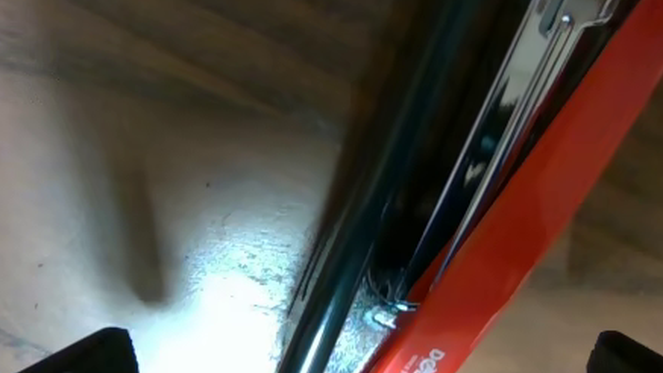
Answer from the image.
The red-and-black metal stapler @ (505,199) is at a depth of 8 centimetres.
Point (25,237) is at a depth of 10 centimetres.
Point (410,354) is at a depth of 9 centimetres.
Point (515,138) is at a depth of 8 centimetres.
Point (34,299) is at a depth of 11 centimetres.
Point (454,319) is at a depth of 9 centimetres.
